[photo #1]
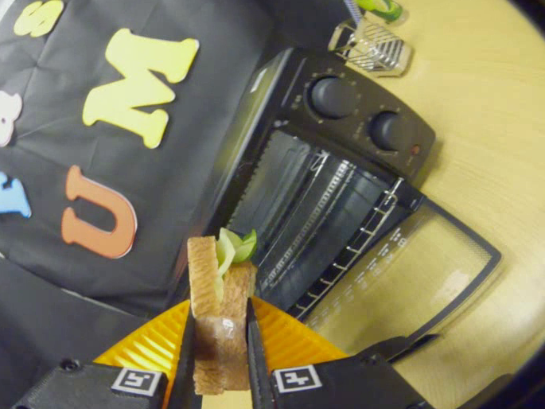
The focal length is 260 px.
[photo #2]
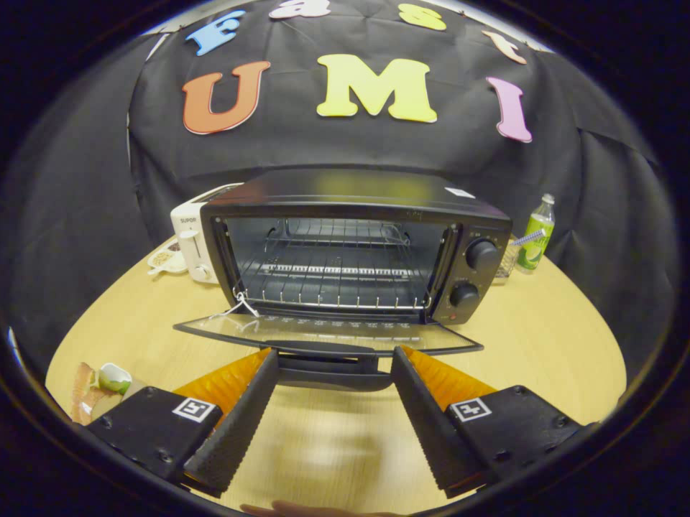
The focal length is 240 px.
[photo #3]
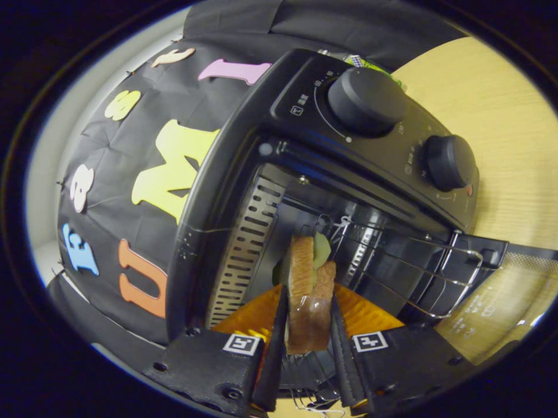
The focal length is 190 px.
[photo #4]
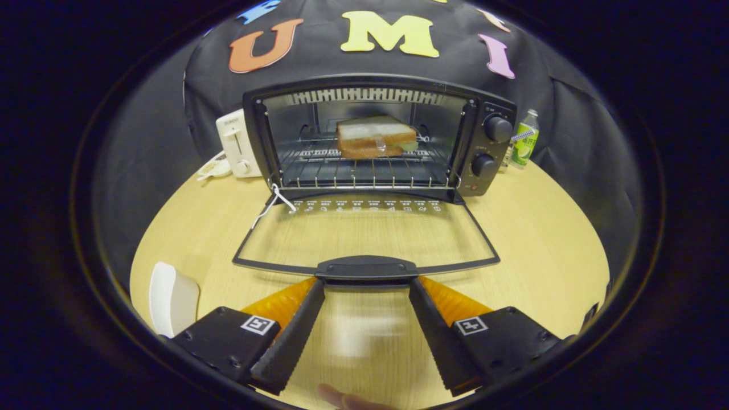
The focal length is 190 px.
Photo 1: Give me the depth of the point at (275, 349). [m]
Approximately 0.091 m
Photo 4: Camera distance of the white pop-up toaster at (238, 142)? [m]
Approximately 0.233 m
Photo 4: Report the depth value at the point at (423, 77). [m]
Approximately 0.123 m
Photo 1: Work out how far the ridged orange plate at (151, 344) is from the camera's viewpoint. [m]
Approximately 0.084 m
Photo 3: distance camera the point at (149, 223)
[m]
Approximately 0.499 m
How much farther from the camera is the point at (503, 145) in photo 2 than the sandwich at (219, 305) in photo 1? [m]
0.415 m
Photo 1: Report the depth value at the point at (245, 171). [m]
Approximately 0.171 m
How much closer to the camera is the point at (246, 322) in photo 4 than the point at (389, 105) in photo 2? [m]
0.453 m
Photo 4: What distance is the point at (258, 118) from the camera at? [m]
Approximately 0.152 m
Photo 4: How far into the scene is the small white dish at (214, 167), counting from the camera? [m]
Approximately 0.329 m
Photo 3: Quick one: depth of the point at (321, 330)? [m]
Approximately 0.098 m
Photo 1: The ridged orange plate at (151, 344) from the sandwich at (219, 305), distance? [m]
Approximately 0.042 m
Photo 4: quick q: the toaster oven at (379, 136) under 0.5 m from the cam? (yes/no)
Yes
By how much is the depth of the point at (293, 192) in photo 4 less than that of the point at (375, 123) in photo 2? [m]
0.307 m
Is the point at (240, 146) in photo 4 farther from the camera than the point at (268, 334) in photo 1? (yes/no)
Yes
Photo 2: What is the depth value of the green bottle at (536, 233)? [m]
Approximately 0.309 m
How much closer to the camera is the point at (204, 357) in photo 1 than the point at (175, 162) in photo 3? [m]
0.412 m
